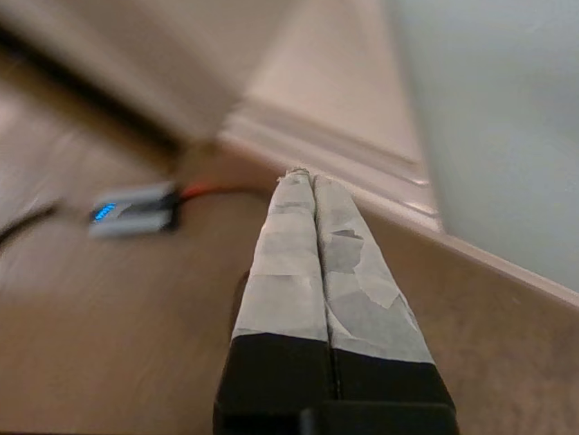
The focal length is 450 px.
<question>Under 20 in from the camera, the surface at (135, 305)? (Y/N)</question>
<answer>N</answer>
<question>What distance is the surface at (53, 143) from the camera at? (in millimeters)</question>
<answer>1314</answer>
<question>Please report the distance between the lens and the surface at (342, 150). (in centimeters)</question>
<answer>85.8</answer>
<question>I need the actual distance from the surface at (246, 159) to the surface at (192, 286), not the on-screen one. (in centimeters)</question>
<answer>31.1</answer>
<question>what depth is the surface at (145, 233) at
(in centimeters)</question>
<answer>108.5</answer>
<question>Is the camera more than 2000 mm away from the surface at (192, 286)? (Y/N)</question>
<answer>N</answer>
